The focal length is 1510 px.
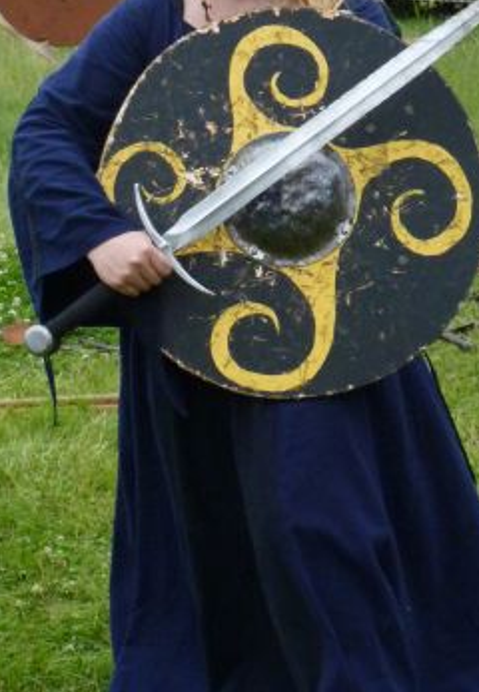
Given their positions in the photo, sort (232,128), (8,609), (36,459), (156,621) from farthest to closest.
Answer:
(36,459), (8,609), (156,621), (232,128)

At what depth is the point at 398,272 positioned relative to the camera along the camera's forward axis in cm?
249

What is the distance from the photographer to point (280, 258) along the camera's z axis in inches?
96.4

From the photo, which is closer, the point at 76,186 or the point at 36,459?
the point at 76,186

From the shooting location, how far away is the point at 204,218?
230cm

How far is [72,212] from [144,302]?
185mm

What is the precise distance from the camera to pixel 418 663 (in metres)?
2.83

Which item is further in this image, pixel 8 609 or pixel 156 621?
pixel 8 609

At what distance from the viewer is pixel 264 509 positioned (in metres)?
2.47

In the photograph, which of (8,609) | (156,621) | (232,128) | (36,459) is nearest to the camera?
(232,128)

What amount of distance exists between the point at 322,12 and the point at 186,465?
819 millimetres

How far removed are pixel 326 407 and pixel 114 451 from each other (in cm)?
215

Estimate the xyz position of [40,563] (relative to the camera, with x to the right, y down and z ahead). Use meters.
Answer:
(-0.50, 0.55, 3.79)

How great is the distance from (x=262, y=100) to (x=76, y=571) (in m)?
1.68

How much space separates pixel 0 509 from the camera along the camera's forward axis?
164 inches

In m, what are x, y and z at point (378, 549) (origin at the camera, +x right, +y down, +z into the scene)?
(0.23, 0.34, 2.54)

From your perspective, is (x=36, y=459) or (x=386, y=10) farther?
(x=36, y=459)

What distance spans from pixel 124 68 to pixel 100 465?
2.05 metres

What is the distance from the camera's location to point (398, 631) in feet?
8.45

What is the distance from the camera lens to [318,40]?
2.47 metres

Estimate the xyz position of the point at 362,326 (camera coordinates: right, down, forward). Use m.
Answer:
(0.20, -0.03, 2.46)

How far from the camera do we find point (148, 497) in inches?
112

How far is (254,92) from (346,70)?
6.1 inches
